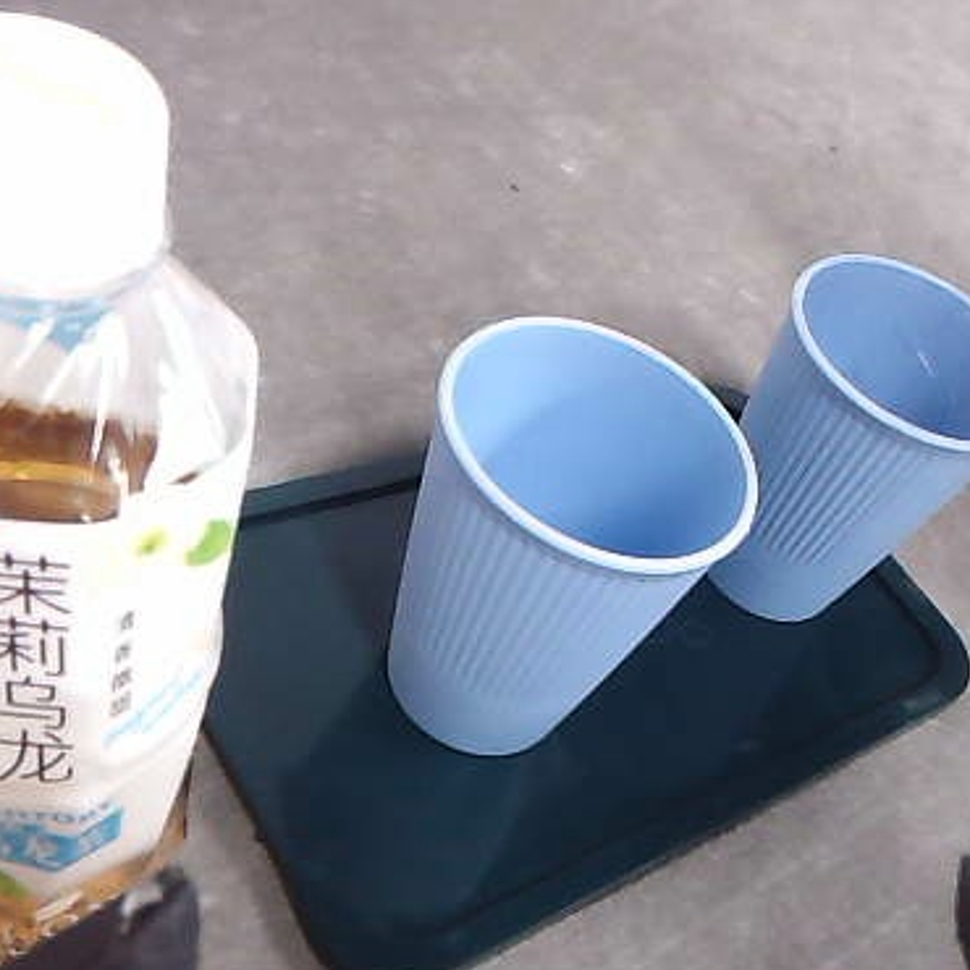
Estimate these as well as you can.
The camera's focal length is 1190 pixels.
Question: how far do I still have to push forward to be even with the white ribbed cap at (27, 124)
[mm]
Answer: Along the gripper's pointing direction, the white ribbed cap at (27, 124) lies ahead of the fingertips by 40 mm.

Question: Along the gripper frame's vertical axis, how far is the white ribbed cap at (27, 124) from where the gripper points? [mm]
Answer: For the arm to point straight at the white ribbed cap at (27, 124), its up/down shift in the gripper's frame is 75 mm up.

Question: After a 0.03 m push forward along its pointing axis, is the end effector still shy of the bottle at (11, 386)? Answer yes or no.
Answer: Yes

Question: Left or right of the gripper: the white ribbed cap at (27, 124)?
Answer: From the hand's current position, the white ribbed cap at (27, 124) is to the left.

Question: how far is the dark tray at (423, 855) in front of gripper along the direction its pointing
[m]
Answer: Moving straight along its axis, the tool tip reaches the level of the dark tray at (423, 855) after 0.179 m.

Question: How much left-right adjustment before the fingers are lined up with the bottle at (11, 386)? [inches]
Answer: Measured left/right from the fingertips, the bottle at (11, 386) sits 2.9 in left.

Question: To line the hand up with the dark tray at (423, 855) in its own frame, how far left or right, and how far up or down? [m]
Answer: To line the gripper up with the dark tray at (423, 855) in its own frame, it should move 0.044 m left and 0.107 m down.

